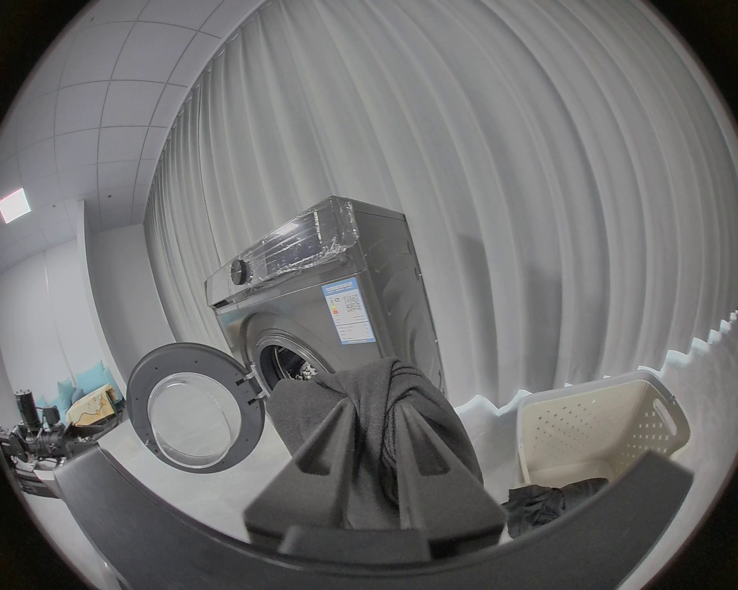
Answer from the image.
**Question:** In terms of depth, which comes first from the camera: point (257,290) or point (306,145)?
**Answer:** point (257,290)

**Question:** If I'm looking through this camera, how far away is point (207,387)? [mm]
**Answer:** 448

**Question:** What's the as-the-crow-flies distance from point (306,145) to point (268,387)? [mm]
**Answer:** 1009

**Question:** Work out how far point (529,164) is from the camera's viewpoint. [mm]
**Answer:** 422

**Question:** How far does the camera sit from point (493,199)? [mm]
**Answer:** 528

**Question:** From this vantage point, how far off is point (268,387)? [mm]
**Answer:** 561

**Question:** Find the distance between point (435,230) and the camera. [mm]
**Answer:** 638

